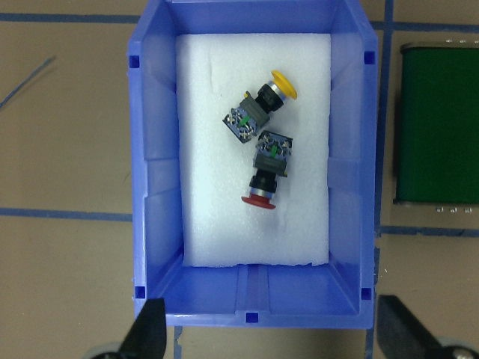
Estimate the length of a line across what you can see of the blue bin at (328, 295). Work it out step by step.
Physical size ≈ 19.5 cm
Edge pixels: (132, 164), (374, 164)
Size in pixels = 374 − 132 = 242 px
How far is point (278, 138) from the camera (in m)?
0.360
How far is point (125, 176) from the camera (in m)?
0.423
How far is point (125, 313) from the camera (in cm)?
43.5
